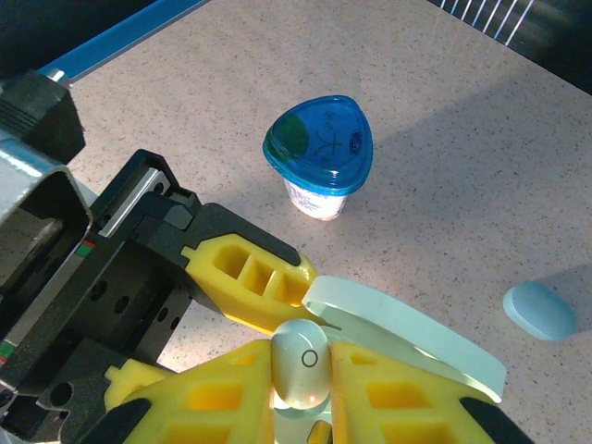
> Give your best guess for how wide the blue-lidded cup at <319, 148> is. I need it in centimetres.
9 centimeters
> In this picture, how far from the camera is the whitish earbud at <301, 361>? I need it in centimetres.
9 centimeters
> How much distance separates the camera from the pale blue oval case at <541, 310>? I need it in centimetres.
33 centimeters
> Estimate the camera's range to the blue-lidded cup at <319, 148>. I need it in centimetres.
32 centimeters
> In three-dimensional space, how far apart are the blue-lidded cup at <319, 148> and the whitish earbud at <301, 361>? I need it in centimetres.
26 centimeters
